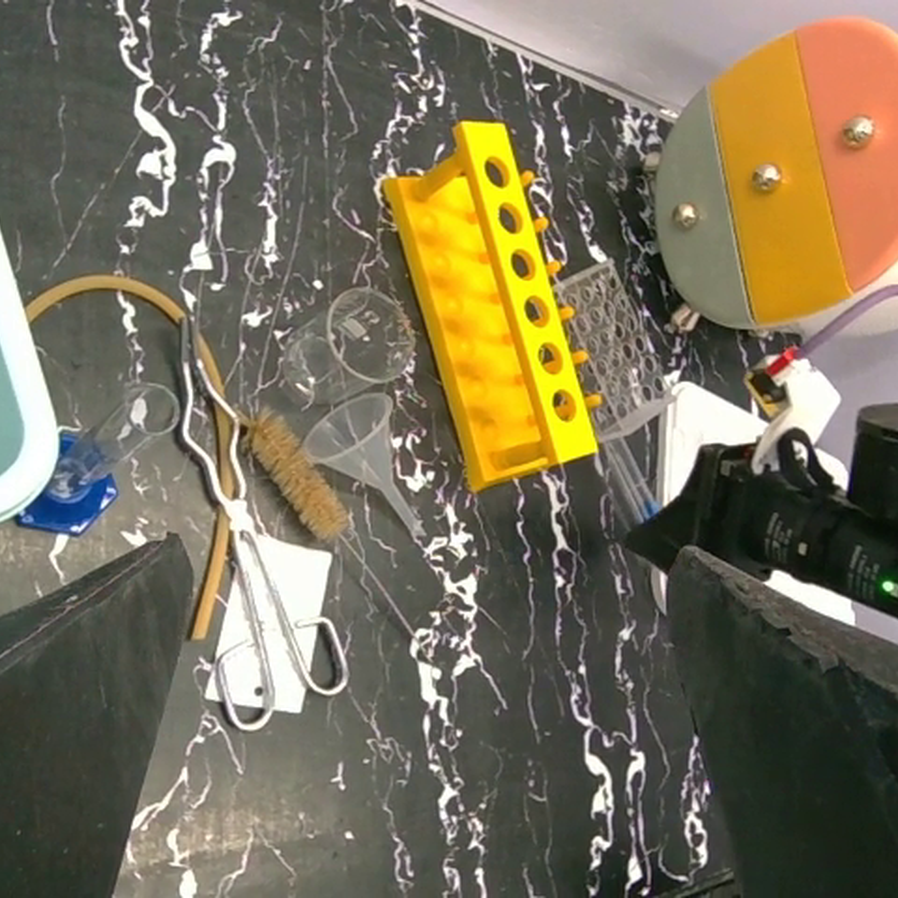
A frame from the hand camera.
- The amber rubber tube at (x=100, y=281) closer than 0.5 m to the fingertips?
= Yes.
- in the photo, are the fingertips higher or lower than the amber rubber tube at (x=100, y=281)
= Lower.
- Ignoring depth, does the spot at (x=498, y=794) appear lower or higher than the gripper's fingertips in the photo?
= Lower.
